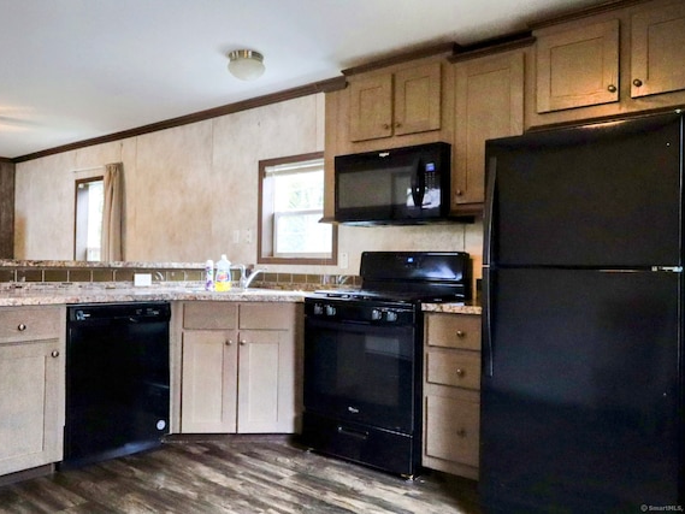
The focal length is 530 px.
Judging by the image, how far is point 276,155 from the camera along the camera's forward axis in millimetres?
3988

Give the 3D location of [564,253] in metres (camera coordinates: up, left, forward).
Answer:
(0.01, -0.83, 2.01)

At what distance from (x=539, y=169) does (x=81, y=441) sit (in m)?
2.48

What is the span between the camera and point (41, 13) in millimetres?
2717

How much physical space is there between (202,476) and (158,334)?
0.81 m

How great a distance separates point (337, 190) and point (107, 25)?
153cm

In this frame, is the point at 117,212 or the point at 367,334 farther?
the point at 117,212

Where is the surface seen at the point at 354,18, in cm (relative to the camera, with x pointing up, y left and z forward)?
(120, -6, 270)

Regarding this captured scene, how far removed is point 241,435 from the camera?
3104mm

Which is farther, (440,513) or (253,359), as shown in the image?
(253,359)

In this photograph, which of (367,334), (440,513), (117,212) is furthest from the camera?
(117,212)

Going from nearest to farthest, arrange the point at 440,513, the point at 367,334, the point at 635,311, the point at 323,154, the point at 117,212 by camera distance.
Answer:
the point at 635,311, the point at 440,513, the point at 367,334, the point at 323,154, the point at 117,212

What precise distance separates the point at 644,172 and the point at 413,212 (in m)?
1.24

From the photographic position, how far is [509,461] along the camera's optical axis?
2147mm

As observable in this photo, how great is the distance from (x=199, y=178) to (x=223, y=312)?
184 cm

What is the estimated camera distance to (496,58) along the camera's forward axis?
9.02 feet

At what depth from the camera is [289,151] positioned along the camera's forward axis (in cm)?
390

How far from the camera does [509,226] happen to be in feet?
7.04

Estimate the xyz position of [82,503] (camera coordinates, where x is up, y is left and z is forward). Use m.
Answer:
(-1.07, 1.13, 2.30)

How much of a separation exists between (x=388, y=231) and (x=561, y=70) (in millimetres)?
1354

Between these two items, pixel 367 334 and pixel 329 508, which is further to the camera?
pixel 367 334

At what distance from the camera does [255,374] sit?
3064mm

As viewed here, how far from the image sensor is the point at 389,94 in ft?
10.2
